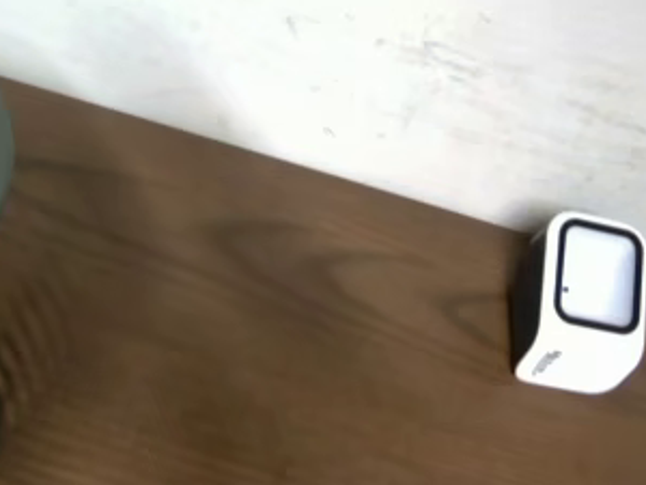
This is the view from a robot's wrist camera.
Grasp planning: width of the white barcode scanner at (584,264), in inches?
4.0

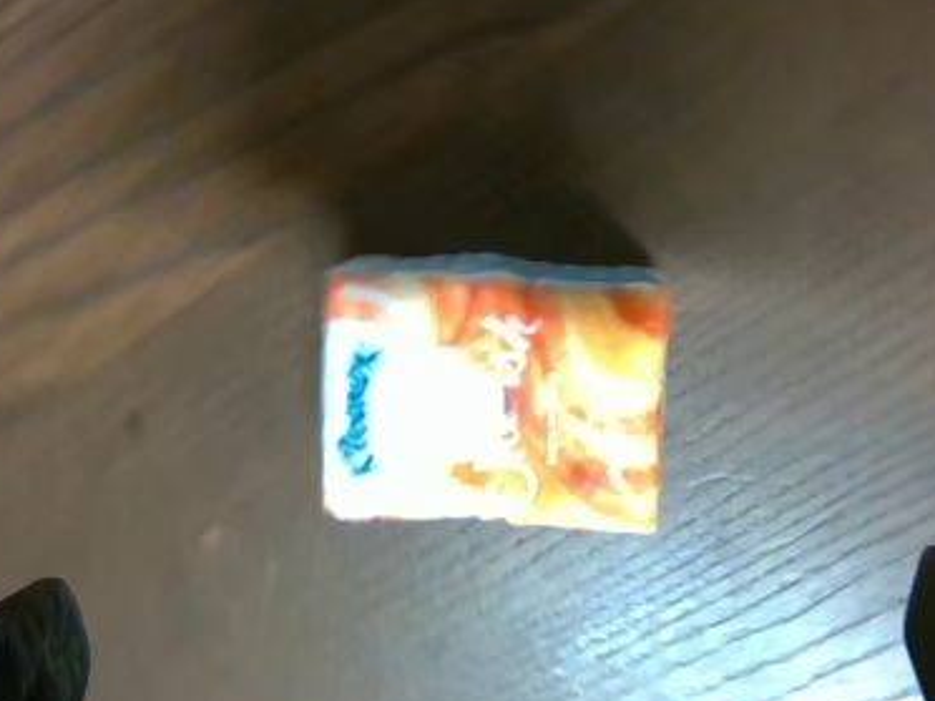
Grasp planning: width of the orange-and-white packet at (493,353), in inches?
2.7

